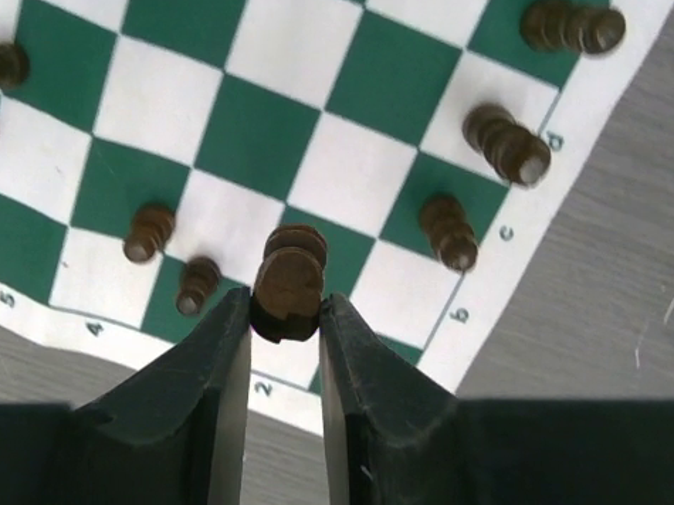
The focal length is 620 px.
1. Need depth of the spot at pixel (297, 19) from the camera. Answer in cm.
Close to 20.3 centimeters.
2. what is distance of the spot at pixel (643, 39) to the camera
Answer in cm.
Roughly 20.8 centimeters.
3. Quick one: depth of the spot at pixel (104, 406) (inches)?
3.1 inches, roughly.
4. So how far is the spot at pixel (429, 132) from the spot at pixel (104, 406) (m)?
My estimate is 0.167 meters.
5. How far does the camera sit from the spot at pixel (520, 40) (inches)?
Looks like 8.2 inches.
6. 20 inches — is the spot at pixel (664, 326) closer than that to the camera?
Yes
